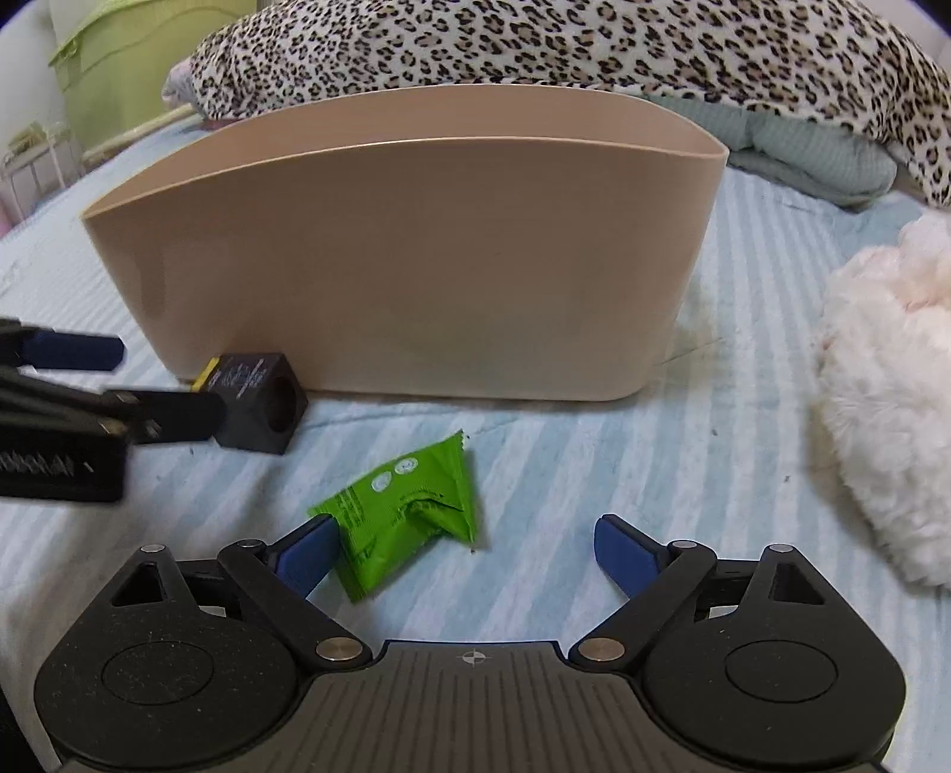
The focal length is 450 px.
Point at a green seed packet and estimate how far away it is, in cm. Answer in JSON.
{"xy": [417, 497], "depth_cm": 15.0}
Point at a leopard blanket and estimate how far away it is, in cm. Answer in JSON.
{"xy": [635, 55], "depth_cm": 39.2}
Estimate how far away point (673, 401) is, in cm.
19.1
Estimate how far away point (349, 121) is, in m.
0.26
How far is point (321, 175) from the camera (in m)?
0.11
